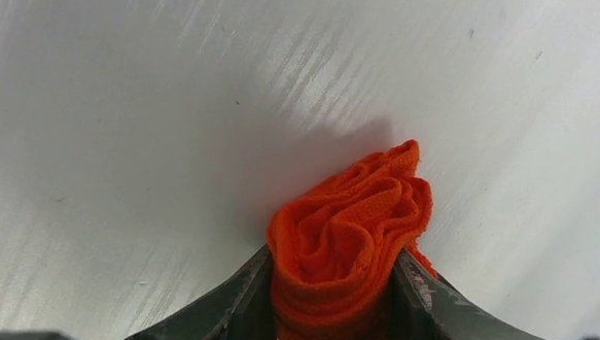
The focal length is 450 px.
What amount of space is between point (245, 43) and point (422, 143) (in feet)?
0.262

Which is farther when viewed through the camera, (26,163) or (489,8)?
(489,8)

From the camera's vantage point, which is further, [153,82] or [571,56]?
[571,56]

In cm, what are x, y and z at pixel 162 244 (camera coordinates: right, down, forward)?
(-3.8, 2.1, 12.7)

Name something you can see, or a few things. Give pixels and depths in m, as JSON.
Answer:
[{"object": "orange-red towel", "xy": [348, 246], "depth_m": 0.121}]

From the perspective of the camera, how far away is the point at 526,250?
263 millimetres

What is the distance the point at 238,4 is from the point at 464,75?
8.6 centimetres

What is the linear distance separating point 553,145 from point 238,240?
16.4 cm

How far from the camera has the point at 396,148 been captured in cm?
14.7

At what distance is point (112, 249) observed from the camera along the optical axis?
0.120m

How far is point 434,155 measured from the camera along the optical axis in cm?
16.7

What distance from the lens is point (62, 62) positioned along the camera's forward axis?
0.304 feet

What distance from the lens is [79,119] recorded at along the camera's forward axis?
10.0 centimetres

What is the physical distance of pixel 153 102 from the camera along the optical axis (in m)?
0.106

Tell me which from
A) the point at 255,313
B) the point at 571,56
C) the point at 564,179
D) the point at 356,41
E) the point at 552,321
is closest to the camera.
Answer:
the point at 255,313

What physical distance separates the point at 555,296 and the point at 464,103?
273 millimetres

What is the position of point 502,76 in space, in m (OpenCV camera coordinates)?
(0.076, -0.035, 0.162)

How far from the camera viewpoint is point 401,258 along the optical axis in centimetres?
12.0
